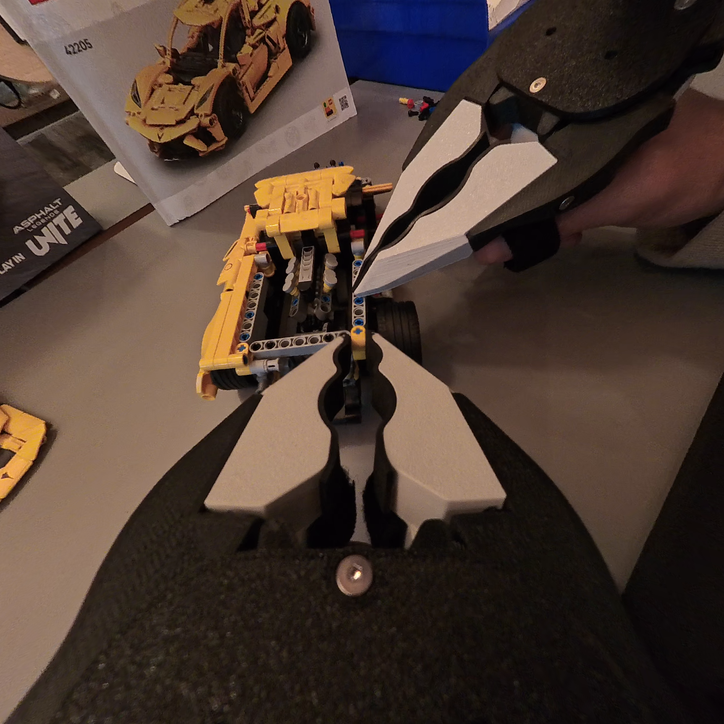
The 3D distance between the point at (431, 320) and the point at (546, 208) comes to 10.9cm.
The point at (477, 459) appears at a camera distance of 7.4cm.
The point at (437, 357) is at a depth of 20.6cm.
